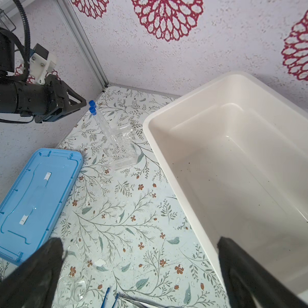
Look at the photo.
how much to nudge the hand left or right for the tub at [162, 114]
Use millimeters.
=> Estimate: 50 mm to the right.
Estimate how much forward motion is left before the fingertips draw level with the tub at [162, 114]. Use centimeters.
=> The tub at [162, 114] is 29.3 cm ahead.
